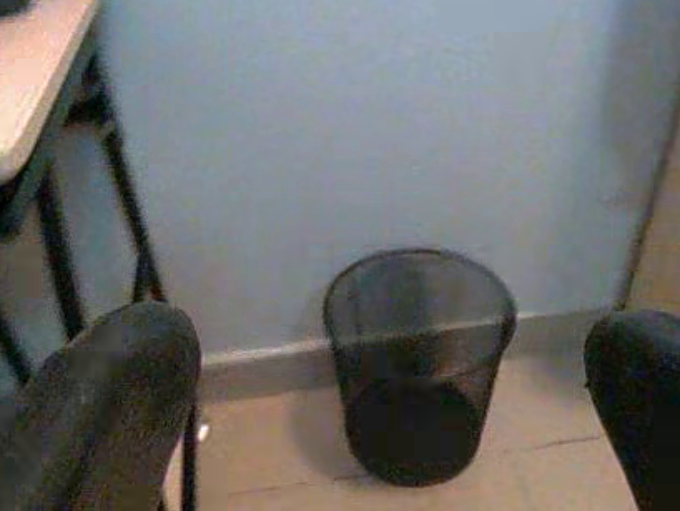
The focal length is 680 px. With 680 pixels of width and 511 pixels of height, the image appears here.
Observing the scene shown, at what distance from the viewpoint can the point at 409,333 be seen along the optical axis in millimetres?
1104

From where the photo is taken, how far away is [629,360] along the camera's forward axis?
9.1 centimetres

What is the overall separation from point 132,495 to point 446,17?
832mm

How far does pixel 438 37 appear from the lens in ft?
2.762

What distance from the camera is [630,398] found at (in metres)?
0.091

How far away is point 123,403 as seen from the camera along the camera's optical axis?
74mm

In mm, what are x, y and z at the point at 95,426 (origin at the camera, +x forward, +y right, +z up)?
(68, -25, -17)

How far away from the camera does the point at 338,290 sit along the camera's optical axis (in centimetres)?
102.0

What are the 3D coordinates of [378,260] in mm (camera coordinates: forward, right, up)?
(1014, 56, -8)

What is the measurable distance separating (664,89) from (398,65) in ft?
1.229

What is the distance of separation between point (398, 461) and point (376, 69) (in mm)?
536

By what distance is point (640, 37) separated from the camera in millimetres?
880

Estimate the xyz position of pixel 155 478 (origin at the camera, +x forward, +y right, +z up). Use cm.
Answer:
(8.6, -2.4, -2.9)

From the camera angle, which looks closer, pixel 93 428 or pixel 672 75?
pixel 93 428

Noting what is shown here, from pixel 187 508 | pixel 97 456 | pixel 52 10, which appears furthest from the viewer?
pixel 187 508

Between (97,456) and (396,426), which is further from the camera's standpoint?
(396,426)

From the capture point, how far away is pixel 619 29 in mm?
870

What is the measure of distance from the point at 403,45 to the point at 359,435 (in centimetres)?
53.4

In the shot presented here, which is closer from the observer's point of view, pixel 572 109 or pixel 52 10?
pixel 52 10

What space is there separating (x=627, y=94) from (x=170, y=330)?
0.951 m

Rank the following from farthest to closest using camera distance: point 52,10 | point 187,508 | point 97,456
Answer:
1. point 187,508
2. point 52,10
3. point 97,456

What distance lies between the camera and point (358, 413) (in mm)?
952

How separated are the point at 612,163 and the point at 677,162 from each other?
89mm
